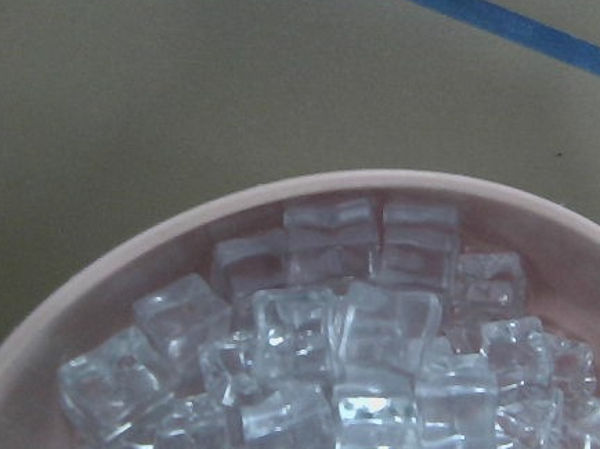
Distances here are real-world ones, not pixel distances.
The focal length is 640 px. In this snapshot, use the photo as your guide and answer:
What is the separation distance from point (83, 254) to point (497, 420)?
0.147 metres

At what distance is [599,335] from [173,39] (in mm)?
167

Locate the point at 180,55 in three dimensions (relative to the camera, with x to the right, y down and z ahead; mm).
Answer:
(-41, -58, 221)

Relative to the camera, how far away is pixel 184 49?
221 mm

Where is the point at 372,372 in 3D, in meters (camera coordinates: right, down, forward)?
(0.020, 0.040, 0.175)

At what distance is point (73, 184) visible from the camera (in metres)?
0.226

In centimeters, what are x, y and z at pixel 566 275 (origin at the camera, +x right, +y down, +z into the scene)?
(7.5, 1.4, 17.5)

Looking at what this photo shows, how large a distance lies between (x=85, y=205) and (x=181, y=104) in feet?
0.158

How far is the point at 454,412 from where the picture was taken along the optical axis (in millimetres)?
178

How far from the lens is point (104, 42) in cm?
21.9

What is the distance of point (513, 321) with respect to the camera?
186 millimetres

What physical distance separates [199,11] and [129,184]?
0.064m

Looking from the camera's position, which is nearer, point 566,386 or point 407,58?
point 566,386

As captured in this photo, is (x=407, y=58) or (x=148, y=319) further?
(x=407, y=58)

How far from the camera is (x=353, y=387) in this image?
0.176 m

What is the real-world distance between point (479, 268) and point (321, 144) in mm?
74

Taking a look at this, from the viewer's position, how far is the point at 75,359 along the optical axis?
0.178 metres

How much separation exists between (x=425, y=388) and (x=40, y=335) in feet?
0.320

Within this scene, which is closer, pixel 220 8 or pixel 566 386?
pixel 566 386

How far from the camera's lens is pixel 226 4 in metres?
0.219

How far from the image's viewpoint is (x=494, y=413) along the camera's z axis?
0.599 ft
